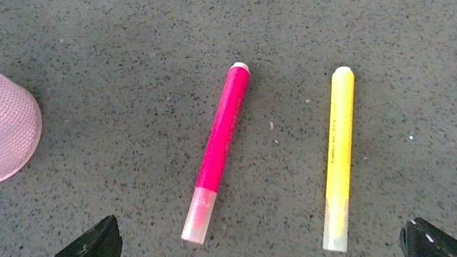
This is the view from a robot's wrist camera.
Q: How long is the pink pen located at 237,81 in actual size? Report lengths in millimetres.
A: approximately 130mm
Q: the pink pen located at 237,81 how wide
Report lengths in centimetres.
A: approximately 1.5cm
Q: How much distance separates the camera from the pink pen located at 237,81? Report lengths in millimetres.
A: approximately 249mm
